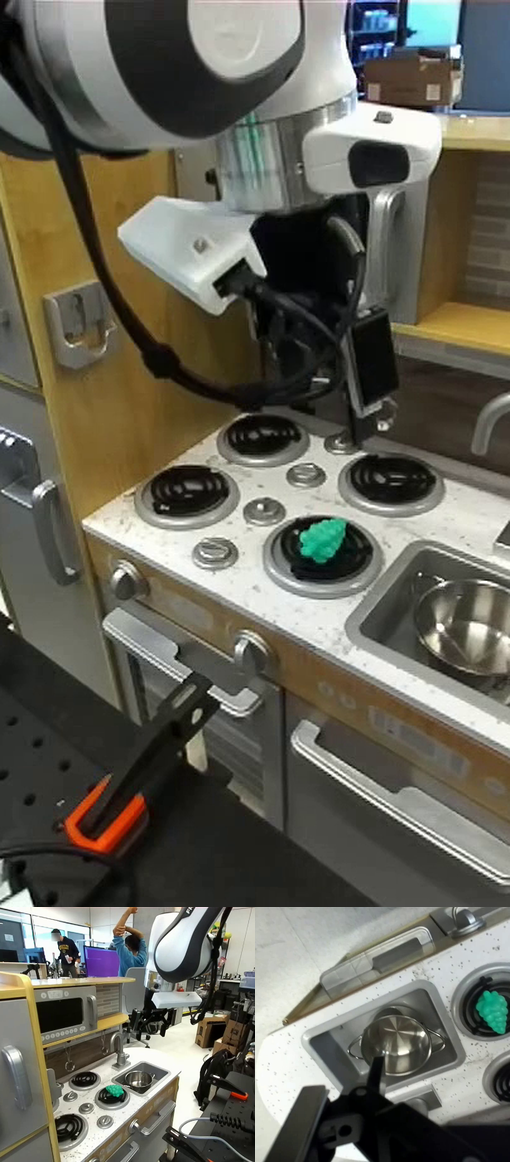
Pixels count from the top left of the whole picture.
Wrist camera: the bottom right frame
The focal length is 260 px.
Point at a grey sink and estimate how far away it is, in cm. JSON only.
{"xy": [459, 1056], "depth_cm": 47.2}
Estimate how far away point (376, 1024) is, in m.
0.478
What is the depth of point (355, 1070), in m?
0.556
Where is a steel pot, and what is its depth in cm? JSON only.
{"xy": [397, 1043], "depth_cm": 50.9}
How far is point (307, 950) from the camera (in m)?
0.944
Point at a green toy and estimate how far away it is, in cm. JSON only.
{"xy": [494, 1011], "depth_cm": 37.2}
